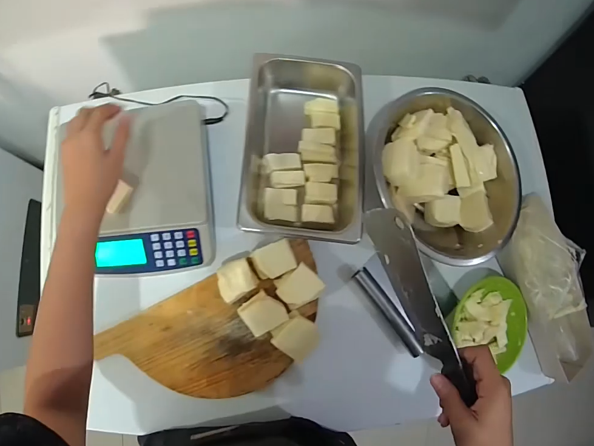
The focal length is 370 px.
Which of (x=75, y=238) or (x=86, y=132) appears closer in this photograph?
(x=75, y=238)

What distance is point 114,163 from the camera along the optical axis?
355 millimetres

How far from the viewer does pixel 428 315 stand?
29.4 centimetres

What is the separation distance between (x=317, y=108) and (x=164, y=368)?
43.5cm

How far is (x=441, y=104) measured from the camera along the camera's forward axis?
0.521 metres

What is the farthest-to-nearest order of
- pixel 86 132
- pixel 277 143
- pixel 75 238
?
pixel 277 143 → pixel 86 132 → pixel 75 238

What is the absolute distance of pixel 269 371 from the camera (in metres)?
0.476

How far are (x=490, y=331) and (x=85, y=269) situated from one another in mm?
557

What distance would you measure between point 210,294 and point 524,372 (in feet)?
1.846

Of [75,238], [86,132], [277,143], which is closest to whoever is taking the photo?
[75,238]

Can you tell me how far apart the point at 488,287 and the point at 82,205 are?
551 mm

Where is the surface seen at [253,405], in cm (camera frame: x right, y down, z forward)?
(-4.9, 24.8, 46.7)

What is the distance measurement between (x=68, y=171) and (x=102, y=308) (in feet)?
0.787

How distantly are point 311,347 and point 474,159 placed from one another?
35.6cm

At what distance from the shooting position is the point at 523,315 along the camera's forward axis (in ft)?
1.618

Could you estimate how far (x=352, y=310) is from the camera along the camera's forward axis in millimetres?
534

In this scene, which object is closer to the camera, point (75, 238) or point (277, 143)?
point (75, 238)

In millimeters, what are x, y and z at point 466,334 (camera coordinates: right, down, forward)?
(265, 157, 502)

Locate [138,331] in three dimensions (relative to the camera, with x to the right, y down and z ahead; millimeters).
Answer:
(-213, 151, 464)

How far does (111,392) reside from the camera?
0.446 m

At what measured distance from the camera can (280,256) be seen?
468 millimetres

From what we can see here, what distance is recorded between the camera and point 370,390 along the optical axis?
624mm
